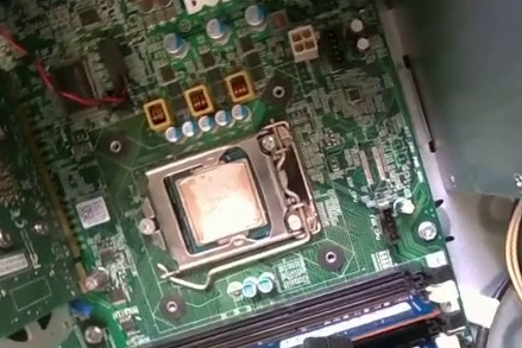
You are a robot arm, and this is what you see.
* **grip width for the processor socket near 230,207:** 5.1 centimetres
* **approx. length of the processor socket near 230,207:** 7.2 centimetres
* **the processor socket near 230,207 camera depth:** 20.2 centimetres
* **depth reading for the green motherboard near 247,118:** 20.1 centimetres
